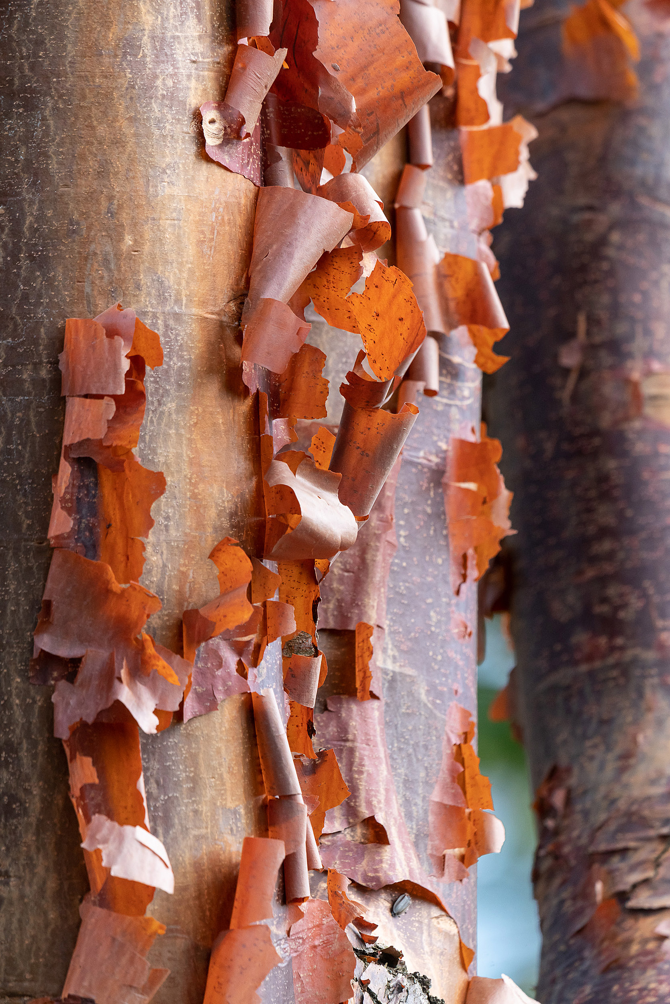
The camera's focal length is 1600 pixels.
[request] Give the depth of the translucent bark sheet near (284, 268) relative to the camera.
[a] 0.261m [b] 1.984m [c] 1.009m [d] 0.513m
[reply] d
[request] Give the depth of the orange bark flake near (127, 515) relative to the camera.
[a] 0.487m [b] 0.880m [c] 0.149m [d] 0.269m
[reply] a
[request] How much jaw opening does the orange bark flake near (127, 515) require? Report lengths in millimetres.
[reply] 16mm
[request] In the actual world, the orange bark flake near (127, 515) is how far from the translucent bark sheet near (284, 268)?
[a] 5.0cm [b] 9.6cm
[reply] b
